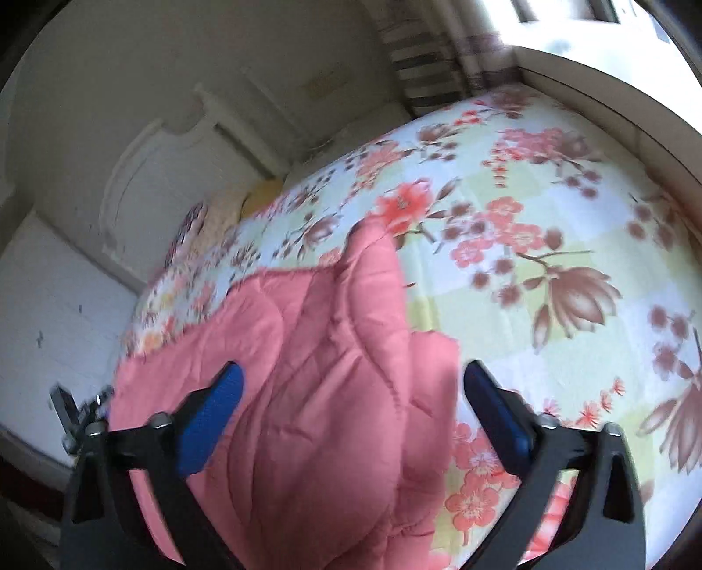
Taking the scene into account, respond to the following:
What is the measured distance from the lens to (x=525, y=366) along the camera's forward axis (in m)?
0.120

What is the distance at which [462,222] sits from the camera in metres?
0.193

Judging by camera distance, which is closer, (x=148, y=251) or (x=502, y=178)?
(x=502, y=178)

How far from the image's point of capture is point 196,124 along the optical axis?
834 mm

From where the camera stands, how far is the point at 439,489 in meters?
0.104

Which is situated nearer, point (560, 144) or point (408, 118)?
point (560, 144)

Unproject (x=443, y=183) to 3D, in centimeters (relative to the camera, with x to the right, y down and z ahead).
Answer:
(8.4, -9.8, 22.6)

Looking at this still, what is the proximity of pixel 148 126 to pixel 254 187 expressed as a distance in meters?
0.635

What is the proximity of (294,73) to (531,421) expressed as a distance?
110.2cm

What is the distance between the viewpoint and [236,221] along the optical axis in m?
0.987

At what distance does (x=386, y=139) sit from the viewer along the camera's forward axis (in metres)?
0.332

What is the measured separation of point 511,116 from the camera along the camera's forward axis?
8.61 inches

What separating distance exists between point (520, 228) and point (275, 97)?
102.7 cm

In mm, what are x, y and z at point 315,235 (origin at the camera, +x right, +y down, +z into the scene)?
(-42, -61, 300)

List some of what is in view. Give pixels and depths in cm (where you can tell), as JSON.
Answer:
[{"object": "pink quilted jacket", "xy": [334, 386]}, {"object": "floral bedspread", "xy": [549, 246], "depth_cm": 14.2}, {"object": "headboard", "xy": [145, 193], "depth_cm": 105.3}]

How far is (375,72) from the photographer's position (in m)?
0.742

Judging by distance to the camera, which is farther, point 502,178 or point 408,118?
point 408,118

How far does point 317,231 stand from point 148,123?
121.4cm
